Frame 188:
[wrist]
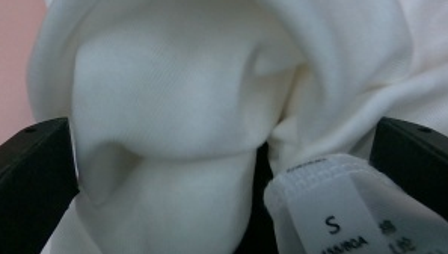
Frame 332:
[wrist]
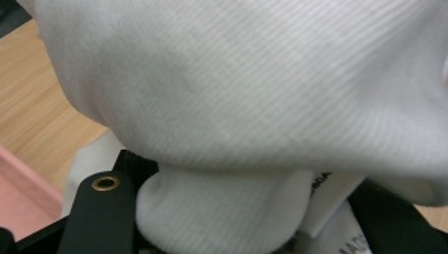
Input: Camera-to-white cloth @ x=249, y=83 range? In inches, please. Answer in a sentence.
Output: The camera is 2 inches from the white cloth @ x=249, y=83.
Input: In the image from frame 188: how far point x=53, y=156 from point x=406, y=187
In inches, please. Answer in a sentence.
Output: They're about 3 inches apart.
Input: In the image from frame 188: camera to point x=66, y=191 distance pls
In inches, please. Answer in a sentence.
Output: It's about 3 inches away.
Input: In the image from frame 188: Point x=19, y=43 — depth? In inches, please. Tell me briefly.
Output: Roughly 6 inches.
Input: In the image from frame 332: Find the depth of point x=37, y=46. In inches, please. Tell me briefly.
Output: Depth: 16 inches.
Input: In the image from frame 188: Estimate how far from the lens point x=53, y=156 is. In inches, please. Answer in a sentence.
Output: It's roughly 3 inches from the lens.
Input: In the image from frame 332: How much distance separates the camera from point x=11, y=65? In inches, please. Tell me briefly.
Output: Depth: 15 inches.
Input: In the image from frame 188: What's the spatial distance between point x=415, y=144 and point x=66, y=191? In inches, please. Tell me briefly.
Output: Roughly 3 inches in a straight line.
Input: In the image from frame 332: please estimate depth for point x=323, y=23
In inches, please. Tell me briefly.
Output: Looks like 2 inches.
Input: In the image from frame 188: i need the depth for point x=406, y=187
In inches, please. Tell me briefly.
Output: Roughly 3 inches from the viewpoint.
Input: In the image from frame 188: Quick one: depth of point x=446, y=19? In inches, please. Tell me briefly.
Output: 4 inches from the camera.
